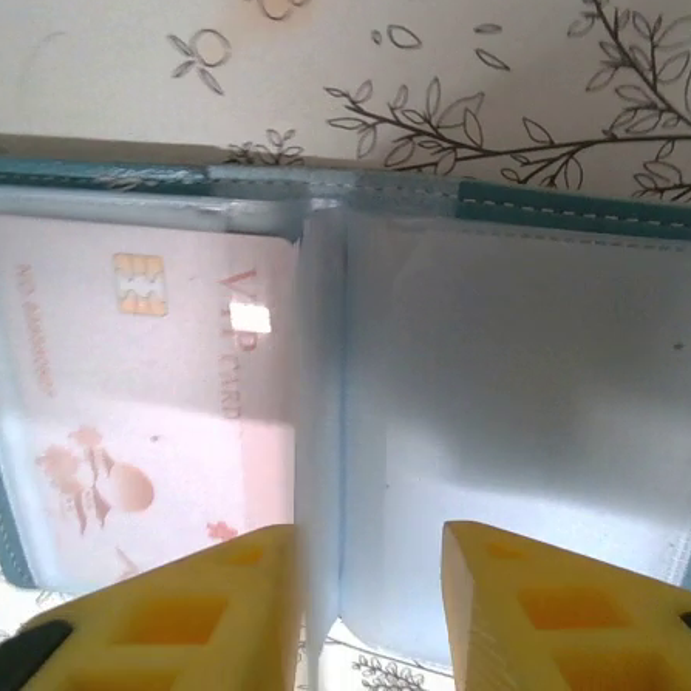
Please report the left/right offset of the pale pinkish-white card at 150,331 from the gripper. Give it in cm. Left 4 cm
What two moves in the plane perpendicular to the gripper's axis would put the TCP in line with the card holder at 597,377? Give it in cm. Right 4 cm, up 2 cm
